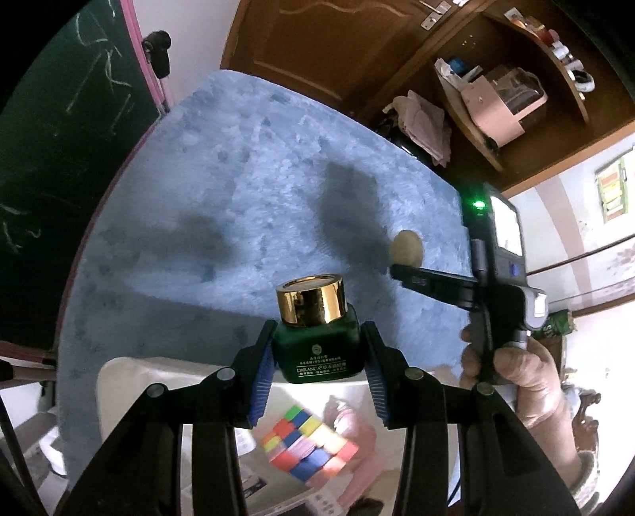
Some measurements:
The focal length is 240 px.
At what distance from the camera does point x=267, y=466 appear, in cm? 17.0 centimetres.
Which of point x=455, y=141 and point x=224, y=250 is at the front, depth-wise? Point x=224, y=250.
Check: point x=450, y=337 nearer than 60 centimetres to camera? Yes.
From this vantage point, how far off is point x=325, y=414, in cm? 21.8 centimetres.
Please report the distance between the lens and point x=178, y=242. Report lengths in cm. 20.2 centimetres.
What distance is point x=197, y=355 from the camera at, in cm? 18.7 centimetres.
